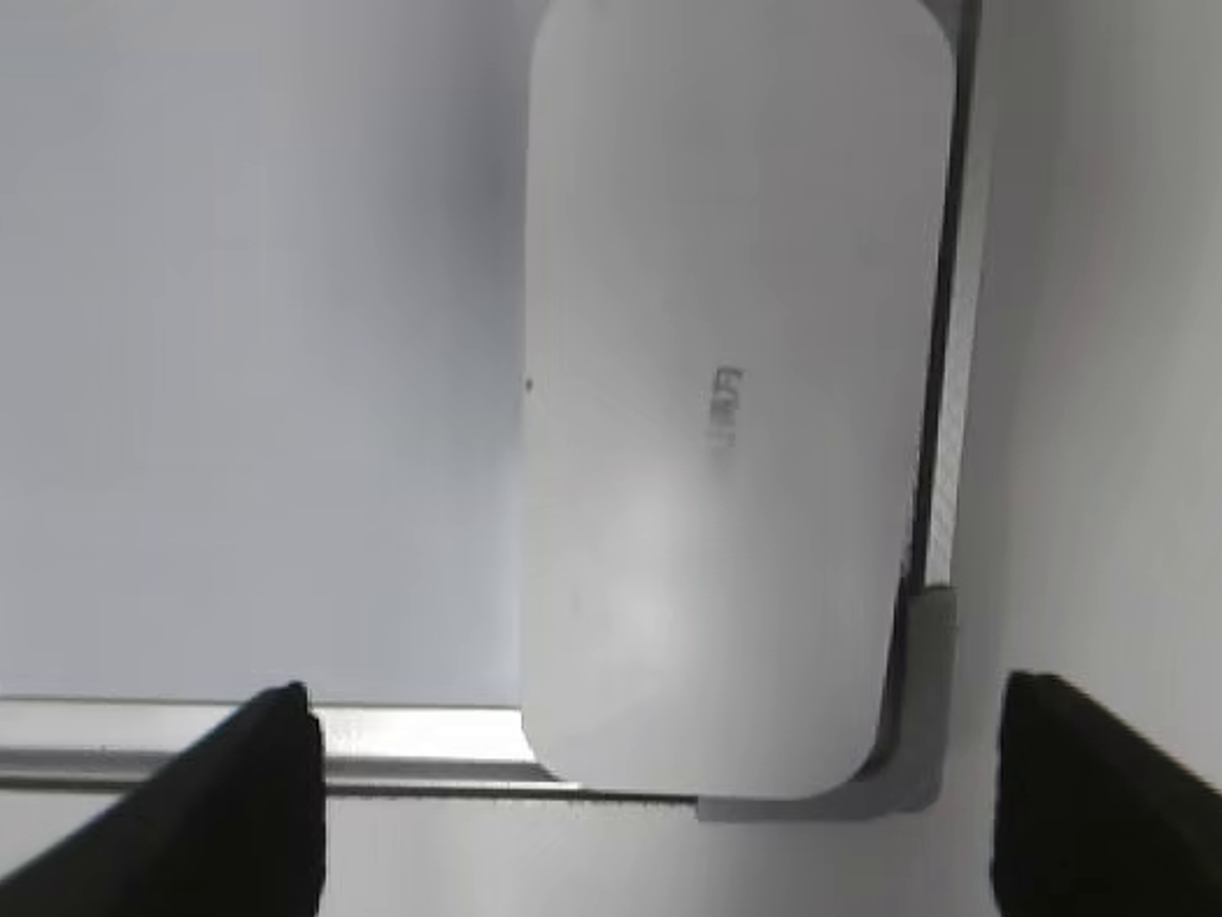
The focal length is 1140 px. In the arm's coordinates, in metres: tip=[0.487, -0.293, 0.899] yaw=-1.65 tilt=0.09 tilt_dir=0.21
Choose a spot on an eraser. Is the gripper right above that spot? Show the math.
Eraser: at (720, 387)
Spot straight below the gripper: (657, 529)
Offset right in the picture ≈ 0.010 m
Offset up in the picture ≈ 0.023 m
Picture right, in the arm's axes = (cos(yaw), sin(yaw)) = (cos(-1.65), sin(-1.65)) = (-0.079, -0.997)
Picture up, in the arm's axes = (-sin(yaw), cos(yaw)) = (0.997, -0.079)
Move = offset right · picture right + offset up · picture up = 0.010 · (-0.079, -0.997) + 0.023 · (0.997, -0.079) = (0.022, -0.012) m
Target = tip + move = (0.487, -0.293) + (0.022, -0.012) = (0.509, -0.305) m
Distance to move = √(0.022² + (-0.012)²) = 0.025 m
Lined up (within 0.02 m)? 0.025 ≥ 0.02, so no
